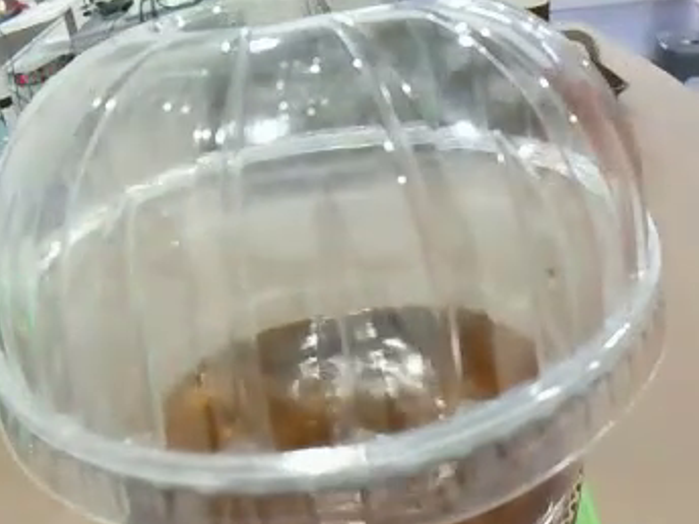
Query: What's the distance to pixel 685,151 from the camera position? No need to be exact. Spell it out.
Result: five hundred forty-two millimetres
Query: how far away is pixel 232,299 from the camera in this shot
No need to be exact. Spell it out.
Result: eighty-one millimetres
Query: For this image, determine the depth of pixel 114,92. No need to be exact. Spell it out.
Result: eighty-eight millimetres
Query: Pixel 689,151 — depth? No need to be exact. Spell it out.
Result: five hundred forty-one millimetres
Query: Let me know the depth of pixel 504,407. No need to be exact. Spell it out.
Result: eighty millimetres
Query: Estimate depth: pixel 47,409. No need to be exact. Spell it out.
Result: eighty-four millimetres
